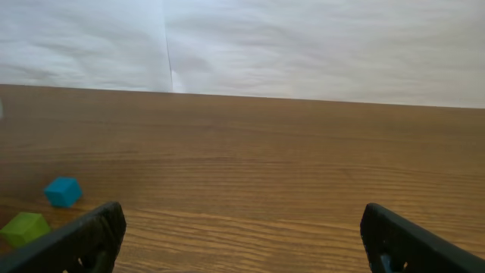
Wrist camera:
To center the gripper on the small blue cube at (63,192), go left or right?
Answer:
left
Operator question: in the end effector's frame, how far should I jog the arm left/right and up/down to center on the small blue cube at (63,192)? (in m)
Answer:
left by 0.227; down by 0.131
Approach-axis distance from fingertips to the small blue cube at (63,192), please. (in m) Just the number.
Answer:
0.163
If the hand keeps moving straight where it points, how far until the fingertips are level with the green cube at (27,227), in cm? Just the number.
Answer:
10.9
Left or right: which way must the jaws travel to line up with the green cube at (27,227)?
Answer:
left
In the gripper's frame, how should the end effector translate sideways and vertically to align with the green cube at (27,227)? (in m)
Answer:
left by 0.229; down by 0.132
